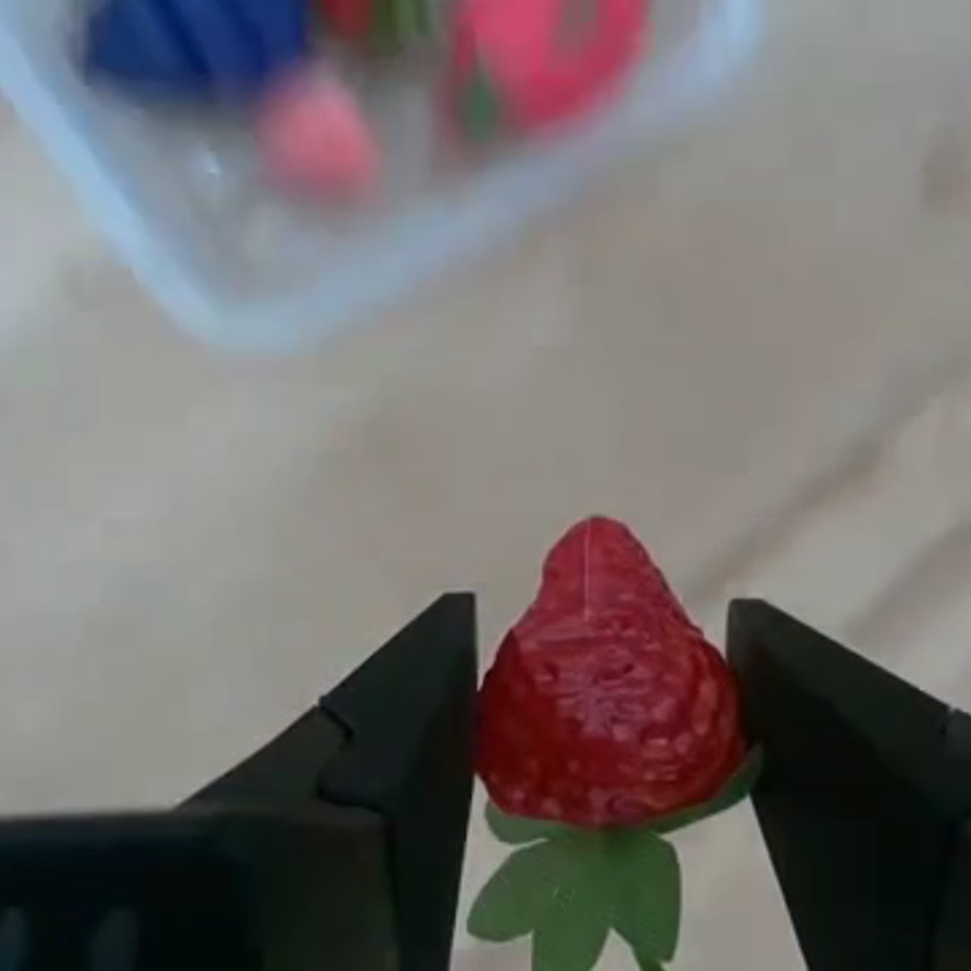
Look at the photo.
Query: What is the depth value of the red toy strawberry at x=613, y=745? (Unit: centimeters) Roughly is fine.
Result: 9 centimeters
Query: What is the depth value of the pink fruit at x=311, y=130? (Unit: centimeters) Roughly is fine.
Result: 22 centimeters
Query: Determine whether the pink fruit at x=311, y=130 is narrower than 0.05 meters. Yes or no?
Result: yes
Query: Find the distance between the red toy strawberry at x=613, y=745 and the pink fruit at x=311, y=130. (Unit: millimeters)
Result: 192 millimeters
